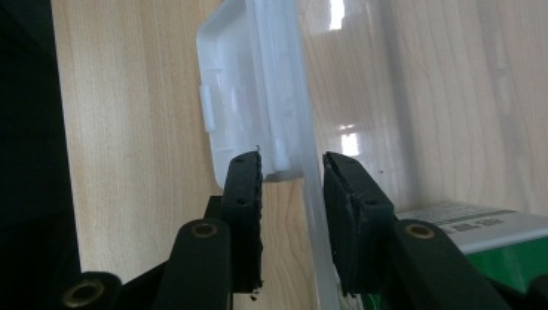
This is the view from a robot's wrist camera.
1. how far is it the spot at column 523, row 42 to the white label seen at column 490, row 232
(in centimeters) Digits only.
15
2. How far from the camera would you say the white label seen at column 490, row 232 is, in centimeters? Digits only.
9
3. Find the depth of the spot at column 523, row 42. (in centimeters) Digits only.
19
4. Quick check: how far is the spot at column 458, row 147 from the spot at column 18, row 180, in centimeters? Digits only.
27
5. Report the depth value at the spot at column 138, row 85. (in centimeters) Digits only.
19
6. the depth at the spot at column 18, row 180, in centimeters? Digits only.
20
